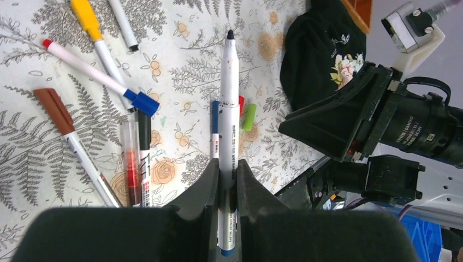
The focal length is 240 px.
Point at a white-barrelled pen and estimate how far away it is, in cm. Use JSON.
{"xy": [229, 113], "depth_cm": 10.6}
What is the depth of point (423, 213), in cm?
65.0
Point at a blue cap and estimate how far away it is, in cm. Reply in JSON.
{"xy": [143, 102], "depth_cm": 22.7}
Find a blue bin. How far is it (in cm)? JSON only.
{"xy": [421, 234], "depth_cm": 71.7}
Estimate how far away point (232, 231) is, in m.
0.122
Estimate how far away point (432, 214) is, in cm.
63.6
